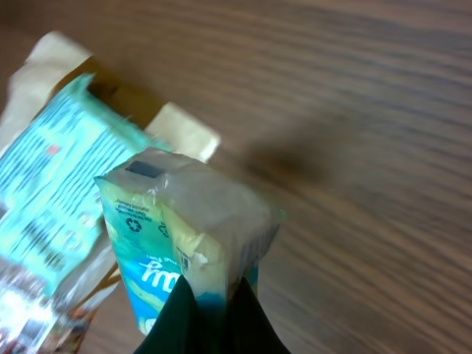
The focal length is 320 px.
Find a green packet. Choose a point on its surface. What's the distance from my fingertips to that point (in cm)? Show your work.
Where the fingertips would meet: pixel (221, 292), depth ~ 9.5 cm
Green packet: pixel (31, 206), depth ~ 19.5 cm
Ahead = object depth - fingertip depth = 19.5 - 9.5 = 10.0 cm
Right of the fingertips ~ -11.7 cm
Down from the fingertips ~ -1.6 cm
Distance = sqrt(ahead**2 + right**2 + down**2) = sqrt(10.0**2 + (-11.7)**2 + (-1.6)**2) = 15.5 cm
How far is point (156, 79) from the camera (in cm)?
21.5
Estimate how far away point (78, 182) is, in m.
0.192
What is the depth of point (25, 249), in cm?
19.6
